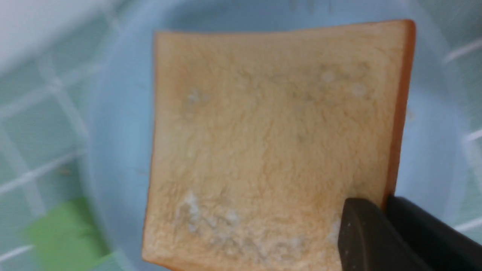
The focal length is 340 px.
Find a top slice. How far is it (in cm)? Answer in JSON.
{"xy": [281, 102], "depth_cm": 11.8}
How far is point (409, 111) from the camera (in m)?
0.18
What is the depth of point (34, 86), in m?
0.23
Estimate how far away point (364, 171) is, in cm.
11.0
